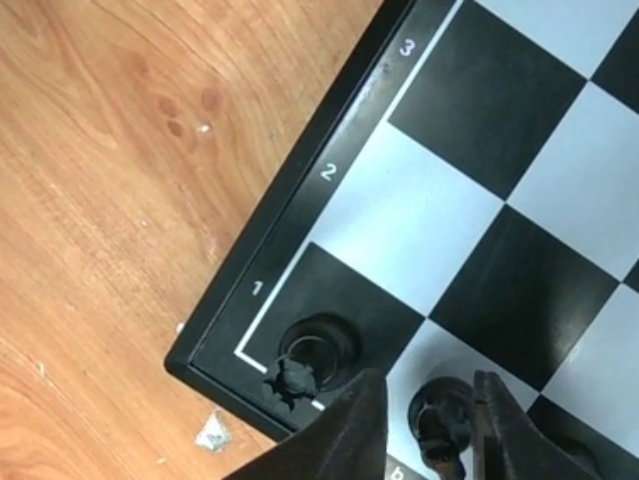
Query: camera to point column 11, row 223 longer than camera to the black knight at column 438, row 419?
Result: yes
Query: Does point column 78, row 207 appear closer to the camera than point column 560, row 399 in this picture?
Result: no
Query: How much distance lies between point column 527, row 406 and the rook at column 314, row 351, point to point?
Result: Estimated: 0.051 m.
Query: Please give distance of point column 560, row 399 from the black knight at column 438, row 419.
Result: approx 0.030 m
